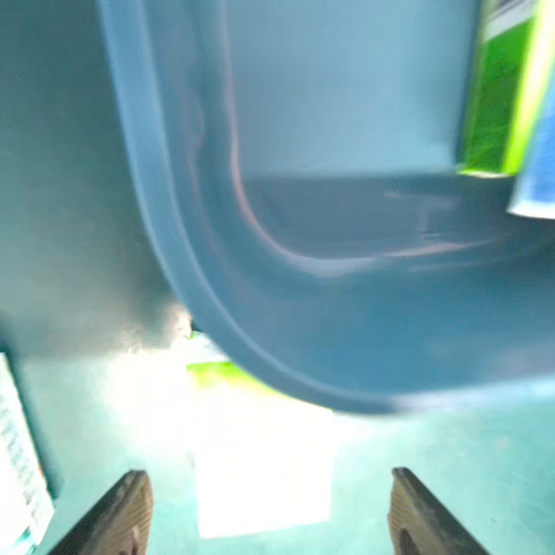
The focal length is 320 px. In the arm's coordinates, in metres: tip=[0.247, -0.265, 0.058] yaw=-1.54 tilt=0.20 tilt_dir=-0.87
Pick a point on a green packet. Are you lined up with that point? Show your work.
Green packet: at (524, 6)
Spot straight below the gripper: (262, 416)
Gap right in the image ≈ 0.072 m
Gap up in the image ≈ 0.116 m
Image right, in the arm's axes = (cos(yaw), sin(yaw)) = (cos(-1.54), sin(-1.54)) = (0.031, -1.000)
Image up, in the arm's axes = (-sin(yaw), cos(yaw)) = (1.000, 0.031)
Move = gap right · image right + gap up · image up = 0.072 · (0.031, -1.000) + 0.116 · (1.000, 0.031) = (0.118, -0.068) m
Target = tip + move = (0.247, -0.265) + (0.118, -0.068) = (0.365, -0.333) m
Length of the move = √(0.118² + (-0.068)²) = 0.136 m
Lined up (within 0.02 m)? 0.136 ≥ 0.02, so no
